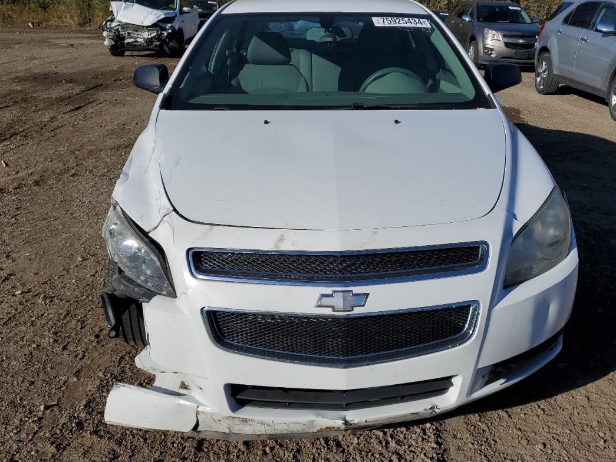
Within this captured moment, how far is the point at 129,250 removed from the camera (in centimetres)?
251

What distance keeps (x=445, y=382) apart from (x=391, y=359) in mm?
257

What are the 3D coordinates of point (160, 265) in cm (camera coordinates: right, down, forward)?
(-55, 13, 240)

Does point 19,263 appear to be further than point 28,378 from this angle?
Yes

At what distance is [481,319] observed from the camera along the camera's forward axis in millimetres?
2297

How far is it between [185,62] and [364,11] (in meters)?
1.22

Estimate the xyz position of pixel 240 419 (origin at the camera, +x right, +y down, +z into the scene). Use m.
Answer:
(-0.25, 0.68, 2.35)

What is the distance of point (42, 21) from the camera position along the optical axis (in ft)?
94.7

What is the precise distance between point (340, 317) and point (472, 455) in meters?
0.86

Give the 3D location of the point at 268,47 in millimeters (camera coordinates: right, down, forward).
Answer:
(-252, -1176, 4059)

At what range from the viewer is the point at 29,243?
4.63 meters

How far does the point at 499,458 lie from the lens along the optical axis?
2.52 meters

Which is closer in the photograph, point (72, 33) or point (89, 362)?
point (89, 362)

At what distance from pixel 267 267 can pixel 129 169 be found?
3.47ft

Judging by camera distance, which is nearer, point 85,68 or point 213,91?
point 213,91

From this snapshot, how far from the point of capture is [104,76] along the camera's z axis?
13149mm

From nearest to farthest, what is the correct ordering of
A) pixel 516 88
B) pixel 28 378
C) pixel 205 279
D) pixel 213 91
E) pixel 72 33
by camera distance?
1. pixel 205 279
2. pixel 28 378
3. pixel 213 91
4. pixel 516 88
5. pixel 72 33

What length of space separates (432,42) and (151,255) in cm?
252

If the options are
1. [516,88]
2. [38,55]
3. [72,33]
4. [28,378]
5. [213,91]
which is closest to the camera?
[28,378]

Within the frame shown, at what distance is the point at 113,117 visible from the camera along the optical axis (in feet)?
29.6

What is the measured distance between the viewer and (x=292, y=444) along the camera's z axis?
2.64 m

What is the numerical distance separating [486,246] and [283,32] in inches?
97.0

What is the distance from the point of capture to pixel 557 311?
8.25ft
